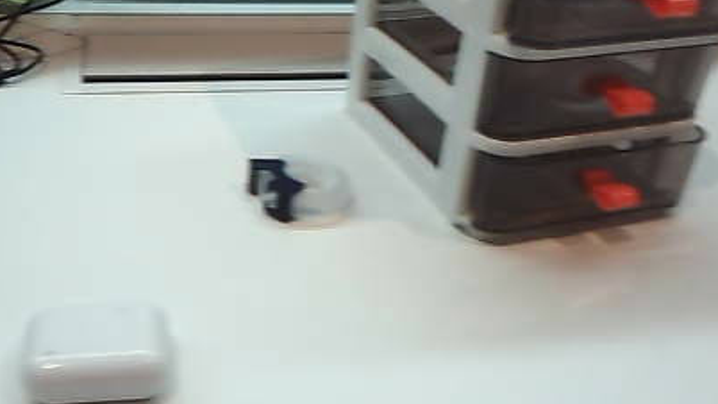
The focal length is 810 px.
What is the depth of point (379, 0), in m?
0.49
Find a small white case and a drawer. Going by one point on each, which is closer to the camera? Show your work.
Small white case: pixel (90, 351), depth: about 30.3 cm
Drawer: pixel (629, 88), depth: about 39.4 cm
Depths: 30.3 < 39.4
Closer to the camera: small white case
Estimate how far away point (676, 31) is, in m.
0.38
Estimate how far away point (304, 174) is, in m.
0.45
